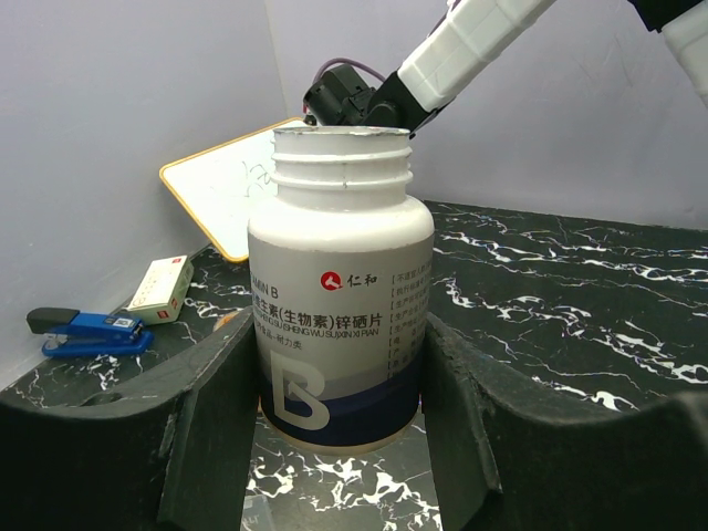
The depth at the surface at 481,16 is 365 mm.
Of the surface at 86,240 and the surface at 34,391, the one farther from the camera is the surface at 86,240.
Looking through the camera, the surface at 394,87 is about 438 mm away.
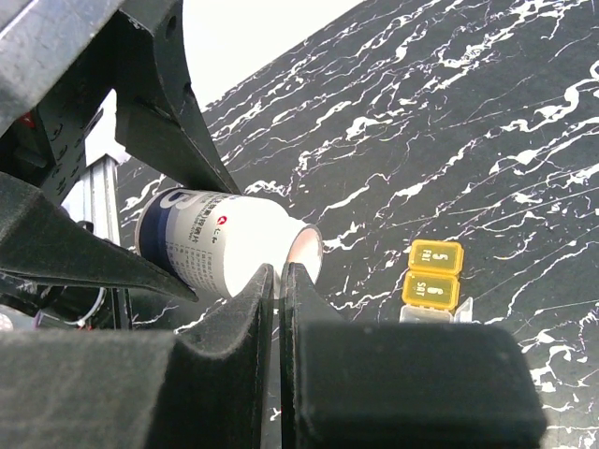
The depth at the surface at 465,265 is 314 mm.
Of the surface at 392,224 and the surface at 271,38, the one farther from the camera is the surface at 271,38.
Looking through the camera, the surface at 298,236 is about 154 mm away.
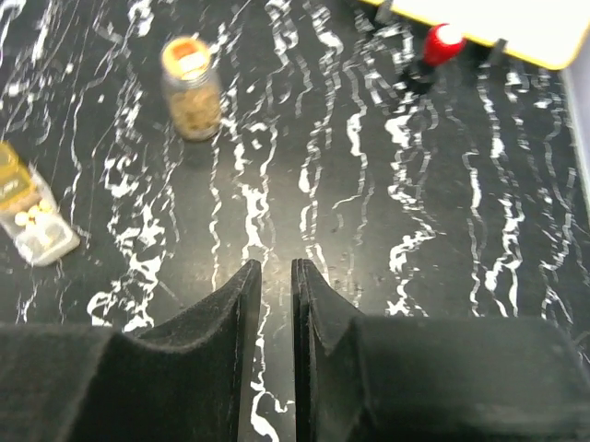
The depth at the surface at 494,268 is 388 mm.
Of the surface at 348,43 and the surface at 166,224, the one farther from the camera is the surface at 348,43.
Looking through the camera, the surface at 575,290 is about 396 mm away.
